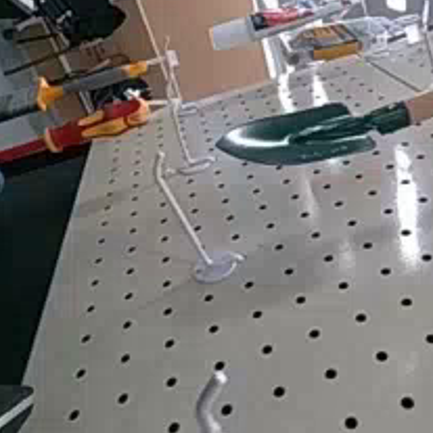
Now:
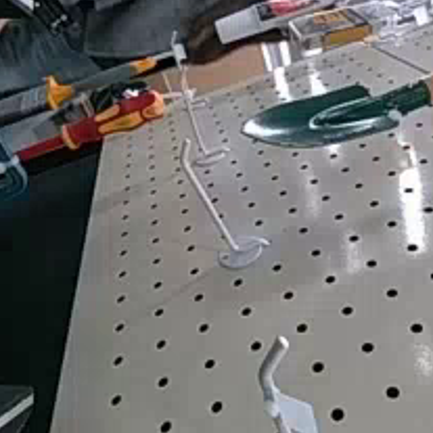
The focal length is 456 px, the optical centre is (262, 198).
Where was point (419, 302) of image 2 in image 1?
[387, 329]
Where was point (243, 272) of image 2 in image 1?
[214, 288]
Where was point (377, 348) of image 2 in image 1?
[340, 375]
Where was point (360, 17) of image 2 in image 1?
[351, 34]
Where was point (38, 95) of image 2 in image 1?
[27, 95]
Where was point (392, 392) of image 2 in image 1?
[350, 422]
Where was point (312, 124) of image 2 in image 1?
[290, 141]
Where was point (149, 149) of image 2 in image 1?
[136, 154]
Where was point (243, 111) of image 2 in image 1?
[232, 121]
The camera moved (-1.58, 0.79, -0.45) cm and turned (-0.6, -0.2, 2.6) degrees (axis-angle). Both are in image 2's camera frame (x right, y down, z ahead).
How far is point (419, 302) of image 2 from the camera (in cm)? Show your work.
Same point in image 1: (387, 329)
Lens distortion: small
Corrected for the turn = (387, 329) rotated by (0.6, 0.2, -2.6) degrees = (394, 318)
Disparity in x = 394 − 419 = -25 px
Pixels from centre = 394 − 262 = 132 px
Depth = (focal length × move right − pixels from centre × move ahead) ÷ disparity = (456 × (-1.58) − 132 × (-0.45)) ÷ (-25) = (-720.48 − (-59.4)) ÷ (-25) = -661.08 ÷ (-25) = 26.4 cm
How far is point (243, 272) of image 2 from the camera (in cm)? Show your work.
Same point in image 1: (214, 288)
Lens distortion: small
Corrected for the turn = (214, 288) rotated by (0.6, 0.2, -2.6) degrees = (220, 285)
Disparity in x = 220 − 243 = -23 px
Pixels from centre = 220 − 262 = -42 px
Depth = (focal length × move right − pixels from centre × move ahead) ÷ disparity = (456 × (-1.58) − (-42) × (-0.45)) ÷ (-23) = (-720.48 − 18.9) ÷ (-23) = -739.38 ÷ (-23) = 32.1 cm
